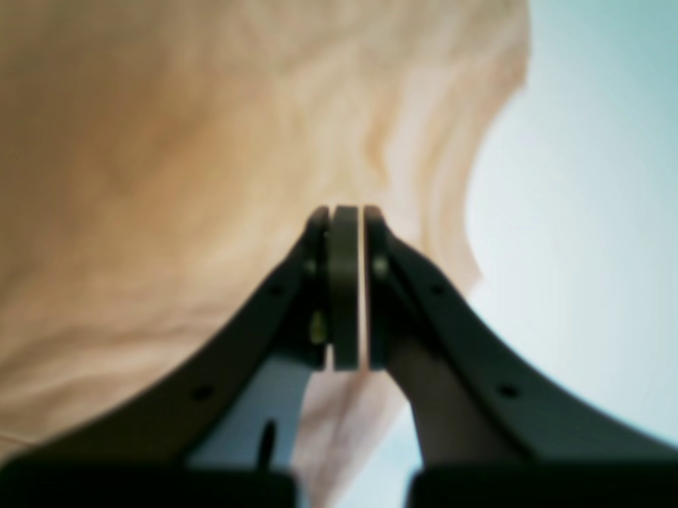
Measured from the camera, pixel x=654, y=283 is 23 cm away.
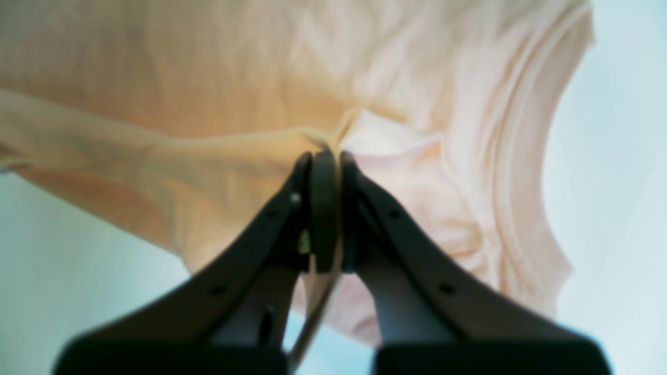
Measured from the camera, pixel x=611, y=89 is 17 cm away.
